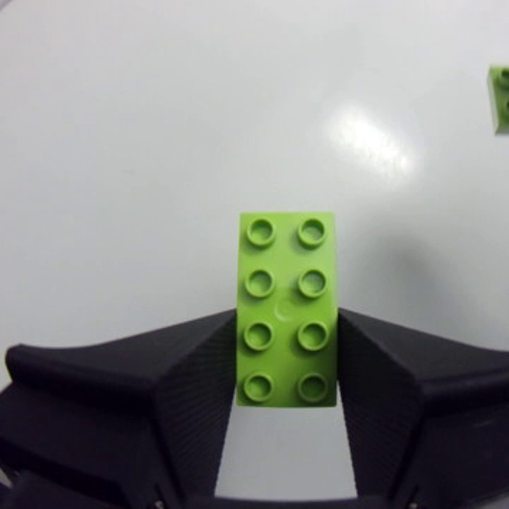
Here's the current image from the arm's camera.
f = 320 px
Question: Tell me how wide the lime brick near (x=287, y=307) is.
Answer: 3.1 cm

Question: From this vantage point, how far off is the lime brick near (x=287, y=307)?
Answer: 9.5 cm

